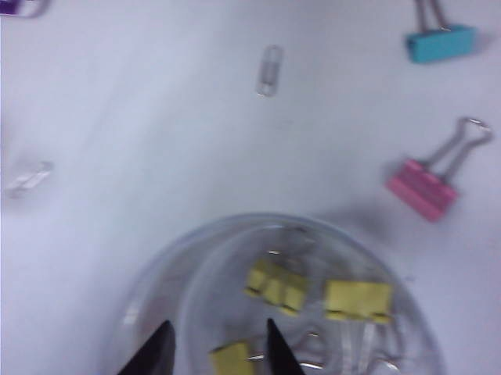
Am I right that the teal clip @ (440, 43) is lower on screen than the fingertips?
No.
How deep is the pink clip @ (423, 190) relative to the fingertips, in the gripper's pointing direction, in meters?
Approximately 0.07 m.
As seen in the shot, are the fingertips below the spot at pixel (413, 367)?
No.
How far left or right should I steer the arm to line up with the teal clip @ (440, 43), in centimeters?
It's 9 cm to the right.
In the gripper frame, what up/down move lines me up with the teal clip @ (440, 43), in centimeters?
Move 5 cm up.
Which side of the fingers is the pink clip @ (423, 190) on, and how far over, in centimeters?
It's 8 cm to the right.
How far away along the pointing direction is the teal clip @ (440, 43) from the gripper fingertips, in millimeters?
Looks like 109 mm.
